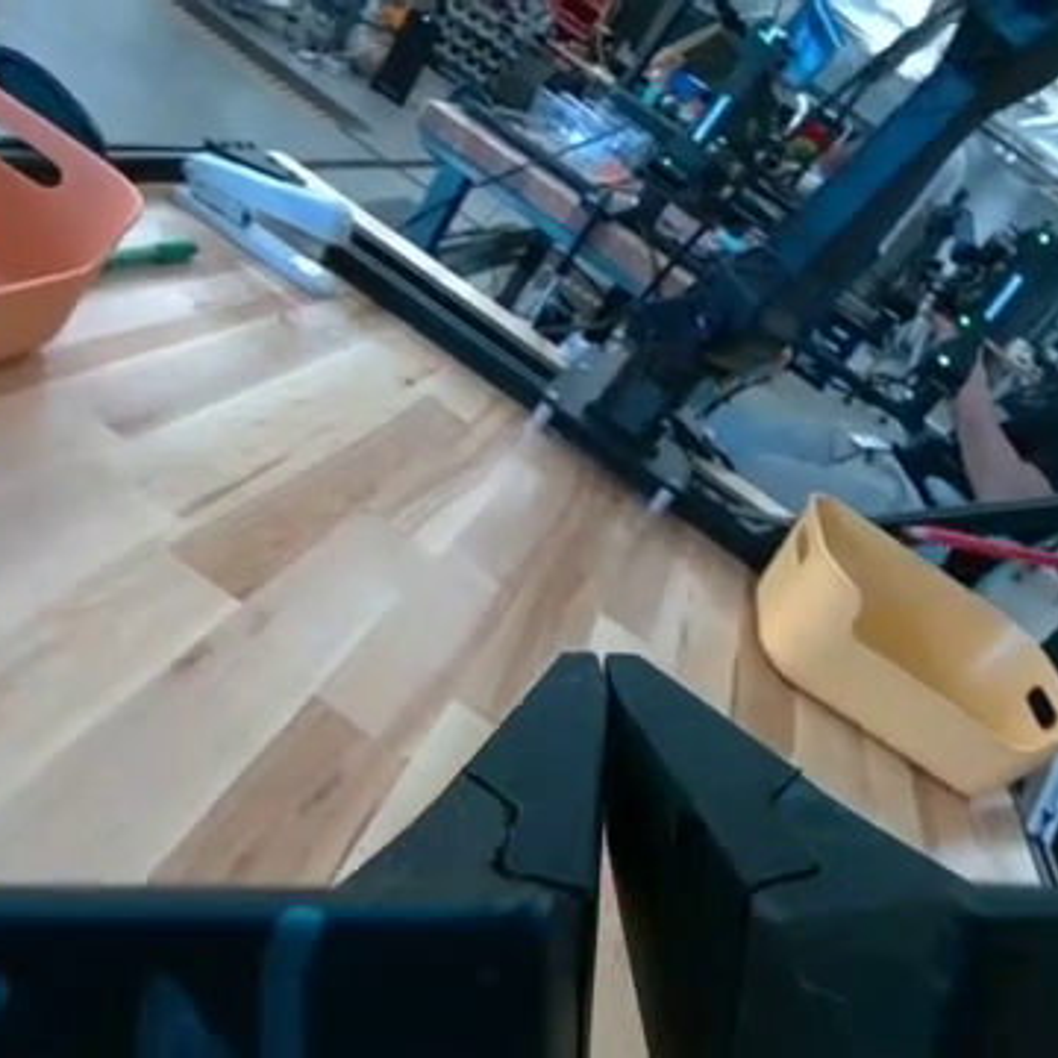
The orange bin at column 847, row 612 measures 7.8 inches across.
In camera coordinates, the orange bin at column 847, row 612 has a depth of 21.8 inches.
